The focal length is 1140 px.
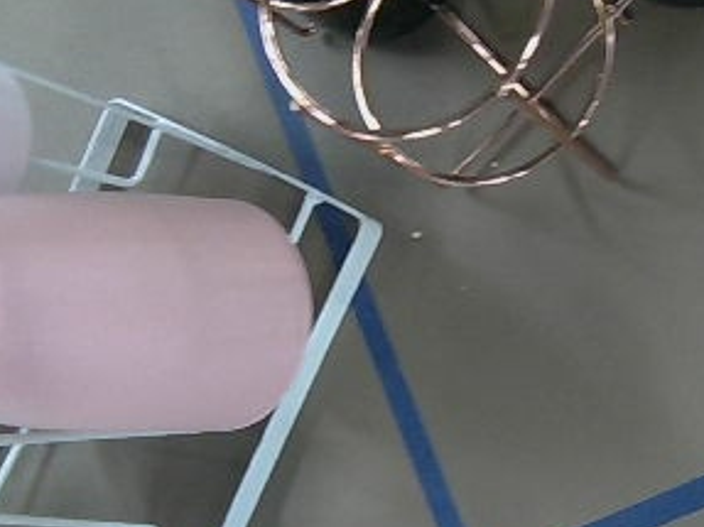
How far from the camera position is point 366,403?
42.5cm

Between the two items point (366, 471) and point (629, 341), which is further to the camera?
point (366, 471)

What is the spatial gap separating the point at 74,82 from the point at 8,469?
0.17 metres

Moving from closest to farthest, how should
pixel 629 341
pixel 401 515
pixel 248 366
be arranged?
pixel 248 366 < pixel 629 341 < pixel 401 515

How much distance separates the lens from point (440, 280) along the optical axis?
41.9 cm

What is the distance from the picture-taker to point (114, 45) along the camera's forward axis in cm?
50.3

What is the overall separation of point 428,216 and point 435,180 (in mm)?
14

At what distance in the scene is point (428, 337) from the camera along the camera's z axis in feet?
1.37

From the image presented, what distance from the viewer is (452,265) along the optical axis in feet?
1.37

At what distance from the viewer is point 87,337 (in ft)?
1.02

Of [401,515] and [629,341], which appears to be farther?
[401,515]

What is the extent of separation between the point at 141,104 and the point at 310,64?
0.08 meters

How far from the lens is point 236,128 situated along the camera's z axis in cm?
47.0

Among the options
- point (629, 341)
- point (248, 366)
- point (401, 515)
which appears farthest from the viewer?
point (401, 515)

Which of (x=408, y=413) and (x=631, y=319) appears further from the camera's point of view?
(x=408, y=413)

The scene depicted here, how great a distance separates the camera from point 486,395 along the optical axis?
0.40 meters

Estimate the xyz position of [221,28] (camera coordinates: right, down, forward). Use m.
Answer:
(-0.052, -0.096, 0.479)

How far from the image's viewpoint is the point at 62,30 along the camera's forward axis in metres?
0.52

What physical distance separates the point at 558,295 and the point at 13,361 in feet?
0.60

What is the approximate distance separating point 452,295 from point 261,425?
9.1 centimetres

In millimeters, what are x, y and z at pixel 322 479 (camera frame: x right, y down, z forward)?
(-11, 81, 429)

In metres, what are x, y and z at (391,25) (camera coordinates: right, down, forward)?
(0.015, -0.089, 0.430)

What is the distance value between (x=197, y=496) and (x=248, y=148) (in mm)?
138
